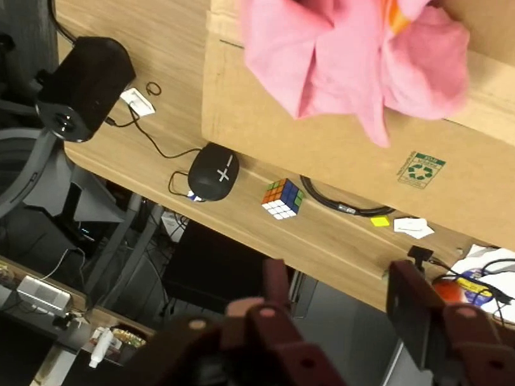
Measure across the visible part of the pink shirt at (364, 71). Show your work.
True size ≈ 16.5 cm
Edges: (251, 71), (467, 71)
Size in the image = 467 − 251 = 216 px
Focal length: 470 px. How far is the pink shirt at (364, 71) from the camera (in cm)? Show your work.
Depth = focal length × true size ÷ size in the image = 470 × 16.5 ÷ 216 = 35.9 cm
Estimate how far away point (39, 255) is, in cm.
320.0
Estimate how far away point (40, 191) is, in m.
1.73
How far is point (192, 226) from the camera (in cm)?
269.5
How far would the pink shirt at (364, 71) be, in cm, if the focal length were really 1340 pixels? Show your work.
Depth = focal length × true size ÷ size in the image = 1340 × 16.5 ÷ 216 = 102.4 cm
